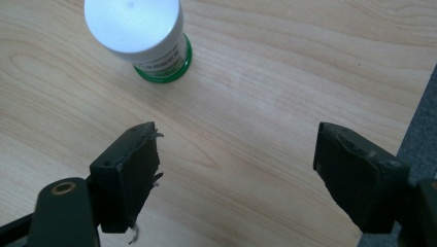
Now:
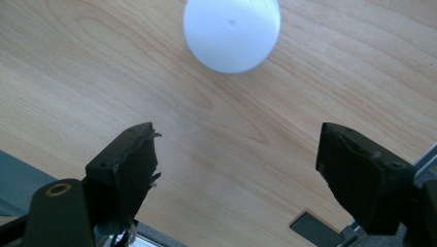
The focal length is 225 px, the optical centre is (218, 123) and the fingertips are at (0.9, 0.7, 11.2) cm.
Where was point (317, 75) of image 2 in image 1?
[255, 85]
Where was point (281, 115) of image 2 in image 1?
[227, 132]
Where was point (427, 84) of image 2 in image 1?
[363, 83]
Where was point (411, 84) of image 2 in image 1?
[349, 84]
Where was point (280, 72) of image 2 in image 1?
[216, 86]
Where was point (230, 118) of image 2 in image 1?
[170, 142]
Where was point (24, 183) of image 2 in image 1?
out of view
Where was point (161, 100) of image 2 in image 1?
[93, 129]
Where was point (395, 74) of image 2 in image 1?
[329, 76]
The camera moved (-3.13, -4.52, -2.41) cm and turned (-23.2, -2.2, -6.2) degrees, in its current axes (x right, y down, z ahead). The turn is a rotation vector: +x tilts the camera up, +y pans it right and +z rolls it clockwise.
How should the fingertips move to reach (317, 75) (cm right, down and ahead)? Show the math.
Match in image 1: (255, 85)
Lens distortion: small
Without the rotation = (255, 85) rotated by (23.2, 2.2, 6.2) degrees = (281, -17)
Parallax in y = -17 - 75 = -92 px
Pixels from centre = -17 - 123 = -140 px
Depth = (focal length * move down - pixels from centre * move ahead) / parallax = (225 * (-4.52) - (-140) * (-2.41)) / (-92) = (-1017 - 337.4) / (-92) = -1354.4 / (-92) = 14.7 cm
Right of the camera = (x - centre x) * depth / focal length = (317 - 218) * 14.7 / 225 = 6.5 cm
Down from the camera = (y - centre y) * depth / focal length = (75 - 123) * 14.7 / 225 = -3.1 cm
From the fingertips = (right, down, depth) - fingertips = (6.5, -3.1, 14.7) - (0.9, 0.7, 11.2) = (5.6, -3.8, 3.5) cm
Between the fingers? no
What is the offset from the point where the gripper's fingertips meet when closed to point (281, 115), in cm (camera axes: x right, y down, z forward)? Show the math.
Match in image 1: (227, 132)
Lens distortion: small
Without the rotation = (227, 132) rotated by (23.2, 2.2, 6.2) degrees = (241, 39)
Parallax in y = 39 - 115 = -76 px
Pixels from centre = 39 - 123 = -84 px
Depth = (focal length * move down - pixels from centre * move ahead) / parallax = (225 * (-4.52) - (-84) * (-2.41)) / (-76) = (-1017 - 202.44) / (-76) = -1219.44 / (-76) = 16.0 cm
Right of the camera = (x - centre x) * depth / focal length = (281 - 218) * 16.0 / 225 = 4.5 cm
Down from the camera = (y - centre y) * depth / focal length = (115 - 123) * 16.0 / 225 = -0.6 cm
From the fingertips = (right, down, depth) - fingertips = (4.5, -0.6, 16.0) - (0.9, 0.7, 11.2) = (3.6, -1.3, 4.8) cm
Between the fingers? no
